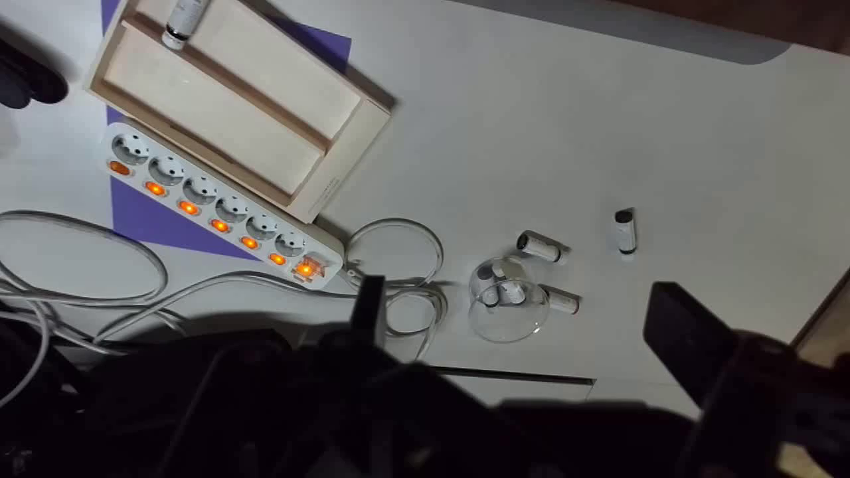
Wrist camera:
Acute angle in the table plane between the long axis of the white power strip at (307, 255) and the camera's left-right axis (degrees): 40
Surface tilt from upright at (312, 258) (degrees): 83
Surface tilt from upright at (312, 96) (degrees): 89
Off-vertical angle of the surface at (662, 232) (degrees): 90
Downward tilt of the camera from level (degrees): 56
